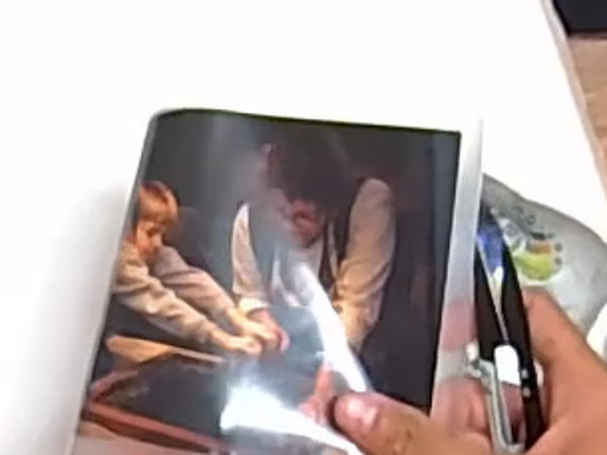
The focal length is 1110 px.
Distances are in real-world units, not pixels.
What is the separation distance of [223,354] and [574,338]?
0.413 ft

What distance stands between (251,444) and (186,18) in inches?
10.34

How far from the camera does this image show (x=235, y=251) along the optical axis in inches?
16.45

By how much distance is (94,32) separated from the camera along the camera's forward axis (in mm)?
579

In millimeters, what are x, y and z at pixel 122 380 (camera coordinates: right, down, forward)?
(-68, 57, 410)

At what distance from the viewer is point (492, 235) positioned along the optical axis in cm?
53.9

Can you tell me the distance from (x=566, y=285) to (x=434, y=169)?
145 millimetres

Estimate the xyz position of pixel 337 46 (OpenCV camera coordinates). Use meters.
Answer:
(0.017, -0.094, 0.584)

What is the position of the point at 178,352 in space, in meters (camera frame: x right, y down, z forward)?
(-0.047, 0.047, 0.410)

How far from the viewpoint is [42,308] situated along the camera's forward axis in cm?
56.1

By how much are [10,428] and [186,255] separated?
188mm

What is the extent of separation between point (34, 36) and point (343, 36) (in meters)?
0.161

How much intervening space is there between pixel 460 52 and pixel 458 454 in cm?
25.3

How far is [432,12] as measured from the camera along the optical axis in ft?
1.898

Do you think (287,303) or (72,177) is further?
(72,177)

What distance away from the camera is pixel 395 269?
0.417 meters

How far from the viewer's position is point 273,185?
425 millimetres

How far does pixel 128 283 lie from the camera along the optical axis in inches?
16.67

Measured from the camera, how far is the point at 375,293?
1.367ft
